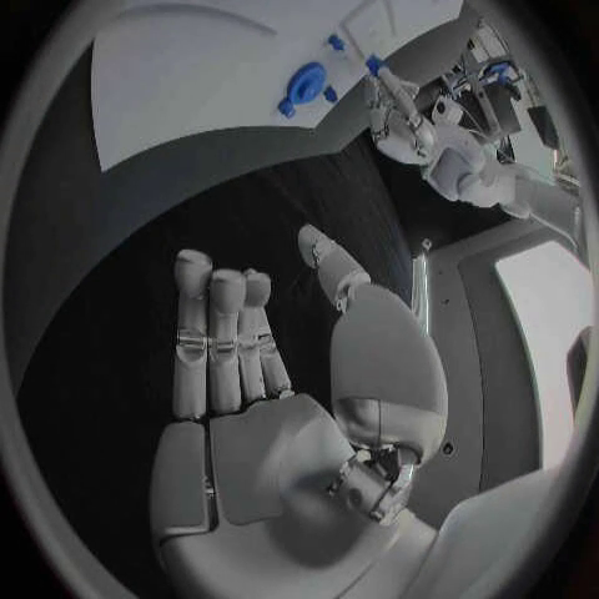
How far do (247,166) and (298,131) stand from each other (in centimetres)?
13.1

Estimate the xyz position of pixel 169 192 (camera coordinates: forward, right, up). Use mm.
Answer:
(189, -186, 126)

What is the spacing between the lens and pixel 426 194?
1912mm

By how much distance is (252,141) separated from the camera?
9.47 inches

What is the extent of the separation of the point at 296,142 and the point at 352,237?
102.5cm

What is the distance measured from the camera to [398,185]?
2.101 metres

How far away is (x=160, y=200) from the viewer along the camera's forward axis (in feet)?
0.603

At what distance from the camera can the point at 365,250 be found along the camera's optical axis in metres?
1.384

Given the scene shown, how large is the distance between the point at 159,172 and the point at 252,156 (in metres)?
0.193

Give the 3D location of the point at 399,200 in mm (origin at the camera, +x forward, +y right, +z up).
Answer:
(2227, 1687, 1275)

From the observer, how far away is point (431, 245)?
231.1 cm

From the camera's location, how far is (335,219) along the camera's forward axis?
1.127 m

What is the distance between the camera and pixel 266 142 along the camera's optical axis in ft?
0.892

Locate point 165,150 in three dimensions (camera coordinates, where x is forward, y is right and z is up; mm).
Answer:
(128, -146, 135)

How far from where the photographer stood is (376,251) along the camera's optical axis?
1.550m
